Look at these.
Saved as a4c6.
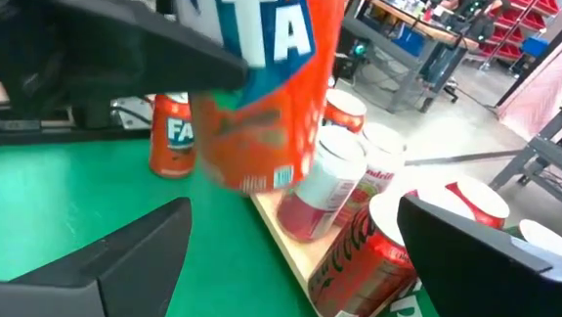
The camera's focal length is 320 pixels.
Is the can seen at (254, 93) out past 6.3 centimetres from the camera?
Yes
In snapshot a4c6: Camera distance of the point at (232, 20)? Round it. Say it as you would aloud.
Ten centimetres
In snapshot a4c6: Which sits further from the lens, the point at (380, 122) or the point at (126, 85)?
The point at (380, 122)
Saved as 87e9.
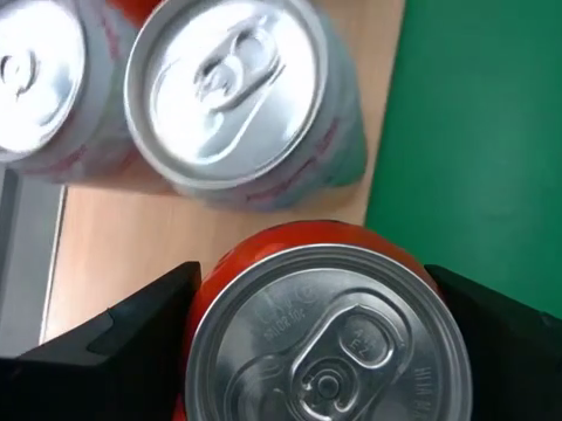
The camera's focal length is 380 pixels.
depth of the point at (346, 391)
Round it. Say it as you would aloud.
Seven centimetres
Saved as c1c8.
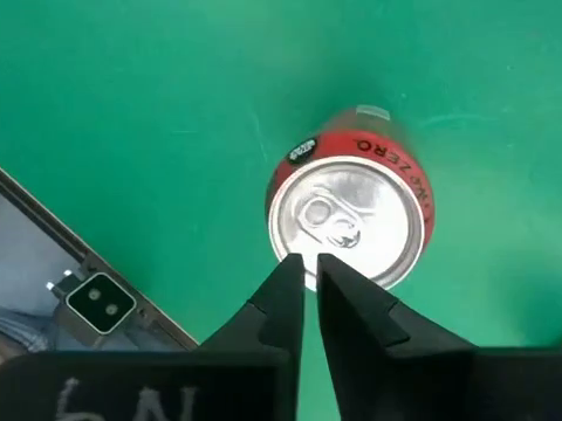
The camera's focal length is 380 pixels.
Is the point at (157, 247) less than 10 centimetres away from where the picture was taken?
No
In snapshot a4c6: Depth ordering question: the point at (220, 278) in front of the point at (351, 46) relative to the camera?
Yes
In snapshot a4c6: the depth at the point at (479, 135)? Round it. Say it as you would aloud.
Three hundred fifty-three centimetres
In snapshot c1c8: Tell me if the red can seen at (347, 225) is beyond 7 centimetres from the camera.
Yes
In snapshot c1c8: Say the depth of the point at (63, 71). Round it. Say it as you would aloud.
Twenty-eight centimetres
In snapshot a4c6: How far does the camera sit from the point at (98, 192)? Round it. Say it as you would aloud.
Thirty-seven centimetres
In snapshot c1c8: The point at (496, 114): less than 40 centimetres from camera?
Yes
